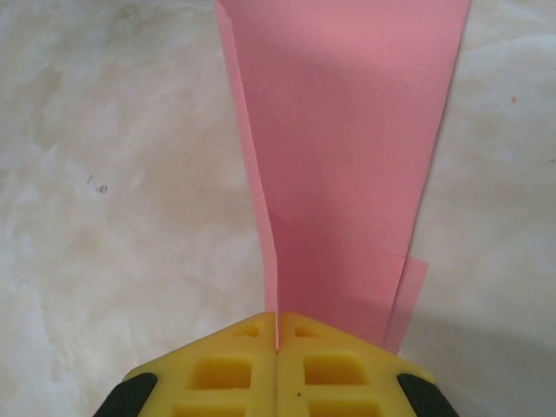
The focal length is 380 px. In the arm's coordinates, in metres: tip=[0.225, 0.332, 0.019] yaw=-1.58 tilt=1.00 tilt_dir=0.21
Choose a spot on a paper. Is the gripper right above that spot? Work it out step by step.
Paper: at (341, 71)
Where the gripper would land: (292, 337)
Offset right in the picture ≈ 0.021 m
Offset up in the picture ≈ 0.086 m
Picture right, in the arm's axes = (cos(yaw), sin(yaw)) = (cos(-1.58), sin(-1.58)) = (-0.009, -1.000)
Picture up, in the arm's axes = (-sin(yaw), cos(yaw)) = (1.000, -0.009)
Move = offset right × picture right + offset up × picture up = 0.021 × (-0.009, -1.000) + 0.086 × (1.000, -0.009) = (0.086, -0.022) m
Goal = tip + move = (0.225, 0.332) + (0.086, -0.022) = (0.311, 0.310) m
Length of the move = √(0.086² + (-0.022)²) = 0.089 m
Lined up (within 0.02 m)? 0.089 ≥ 0.02, so no
